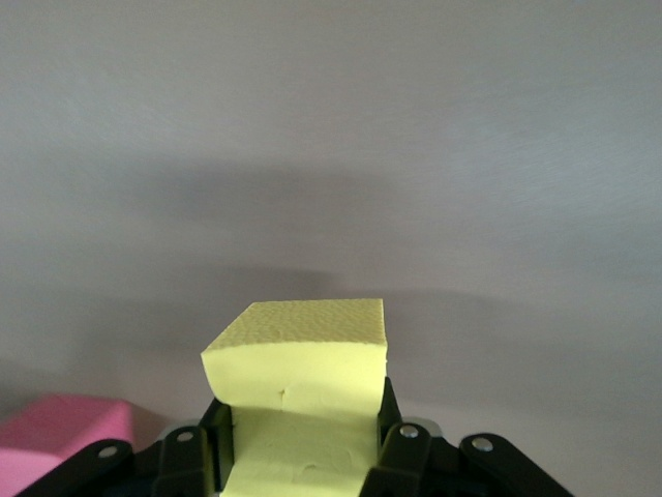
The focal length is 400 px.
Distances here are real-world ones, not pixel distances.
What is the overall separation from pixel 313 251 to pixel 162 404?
150 millimetres

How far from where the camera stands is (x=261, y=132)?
0.755 feet

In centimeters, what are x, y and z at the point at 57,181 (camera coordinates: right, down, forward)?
(-17.5, -4.3, 25.1)

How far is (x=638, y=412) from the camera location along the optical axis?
0.234 m

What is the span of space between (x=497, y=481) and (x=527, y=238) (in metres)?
0.161

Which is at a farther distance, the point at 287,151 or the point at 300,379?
the point at 287,151

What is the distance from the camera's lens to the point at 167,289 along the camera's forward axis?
25.5 cm

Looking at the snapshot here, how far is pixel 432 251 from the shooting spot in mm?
231

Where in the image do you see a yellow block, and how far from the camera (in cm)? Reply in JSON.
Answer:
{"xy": [300, 389], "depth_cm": 12.4}

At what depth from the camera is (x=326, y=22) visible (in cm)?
21.6

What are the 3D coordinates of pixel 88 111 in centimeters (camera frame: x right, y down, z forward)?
(-14.9, -8.4, 24.0)

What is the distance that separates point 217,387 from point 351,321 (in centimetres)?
5.0

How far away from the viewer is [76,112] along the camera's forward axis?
9.51 inches

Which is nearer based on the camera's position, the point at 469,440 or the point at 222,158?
the point at 469,440

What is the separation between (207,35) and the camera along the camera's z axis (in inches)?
8.84

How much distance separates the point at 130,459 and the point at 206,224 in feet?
0.516

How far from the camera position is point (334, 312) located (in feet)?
0.514

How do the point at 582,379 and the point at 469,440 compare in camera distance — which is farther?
the point at 582,379
